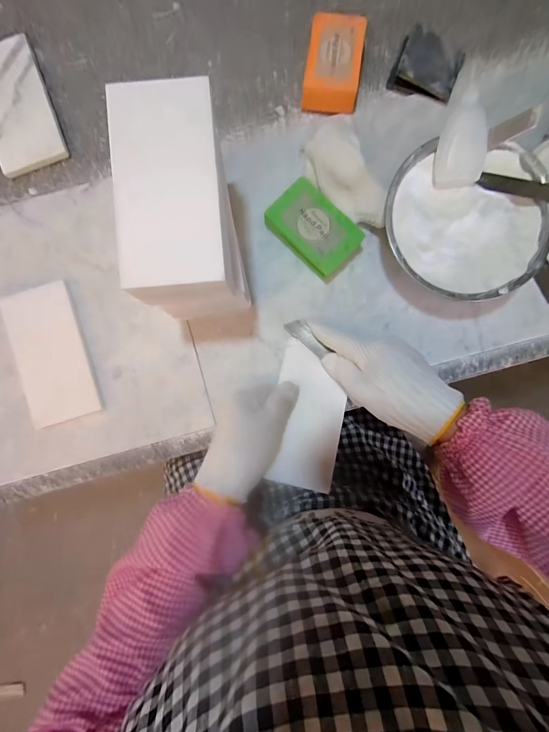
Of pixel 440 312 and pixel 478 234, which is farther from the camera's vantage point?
pixel 440 312

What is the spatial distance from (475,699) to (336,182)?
0.397 meters

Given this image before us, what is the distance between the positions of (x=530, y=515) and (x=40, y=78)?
669 mm

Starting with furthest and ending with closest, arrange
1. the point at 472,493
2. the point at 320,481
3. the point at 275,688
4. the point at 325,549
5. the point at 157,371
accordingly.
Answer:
the point at 157,371
the point at 320,481
the point at 472,493
the point at 325,549
the point at 275,688

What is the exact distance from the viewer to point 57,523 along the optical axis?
1265mm

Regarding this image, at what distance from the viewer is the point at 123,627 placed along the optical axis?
25.3cm

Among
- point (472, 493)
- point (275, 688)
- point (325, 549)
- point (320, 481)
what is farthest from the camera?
point (320, 481)

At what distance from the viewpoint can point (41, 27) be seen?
402 millimetres

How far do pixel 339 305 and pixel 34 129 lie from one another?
406mm

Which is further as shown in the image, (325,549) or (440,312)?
(440,312)

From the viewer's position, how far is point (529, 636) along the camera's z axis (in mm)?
166

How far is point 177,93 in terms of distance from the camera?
0.240 meters

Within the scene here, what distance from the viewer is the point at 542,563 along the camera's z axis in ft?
0.863

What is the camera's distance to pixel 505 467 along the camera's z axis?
24.7 centimetres

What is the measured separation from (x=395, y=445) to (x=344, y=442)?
0.071 metres

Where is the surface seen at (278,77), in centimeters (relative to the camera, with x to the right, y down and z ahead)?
(0.5, -34.3, 39.5)

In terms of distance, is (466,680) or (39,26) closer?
(466,680)

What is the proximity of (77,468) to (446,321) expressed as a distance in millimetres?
453

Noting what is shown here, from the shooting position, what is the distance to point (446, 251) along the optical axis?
333 millimetres

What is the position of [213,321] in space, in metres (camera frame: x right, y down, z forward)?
(-0.069, -0.050, 0.375)

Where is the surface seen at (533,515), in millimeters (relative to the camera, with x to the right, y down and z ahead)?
(195, 112, 250)

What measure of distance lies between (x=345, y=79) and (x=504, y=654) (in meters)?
0.497

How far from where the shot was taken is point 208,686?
16.1 centimetres
